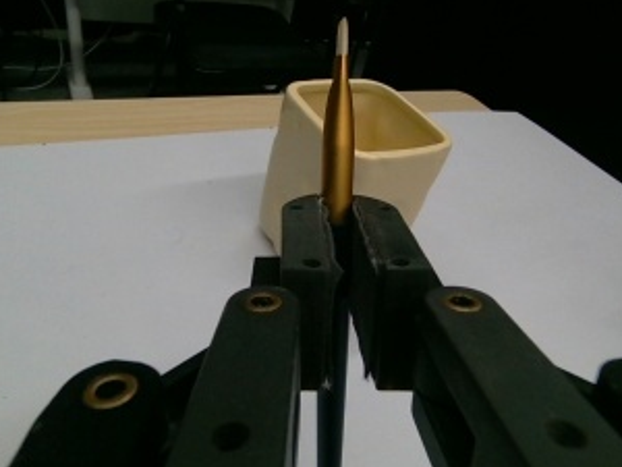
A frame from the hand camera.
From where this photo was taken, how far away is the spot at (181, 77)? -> 43.2 inches
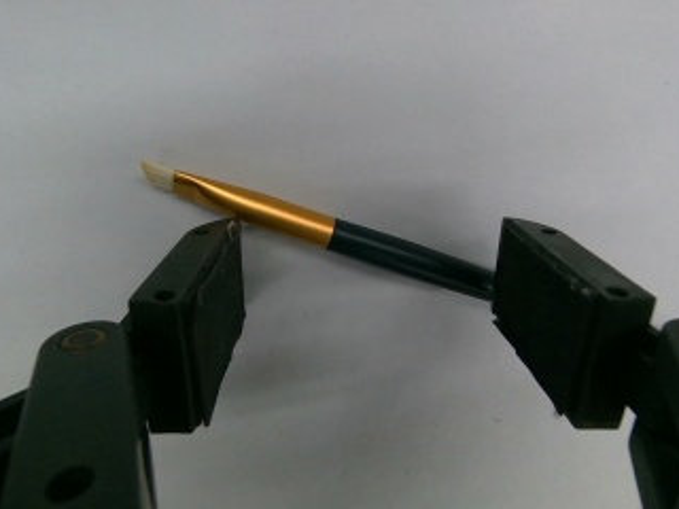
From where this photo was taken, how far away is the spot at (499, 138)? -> 4.3 inches
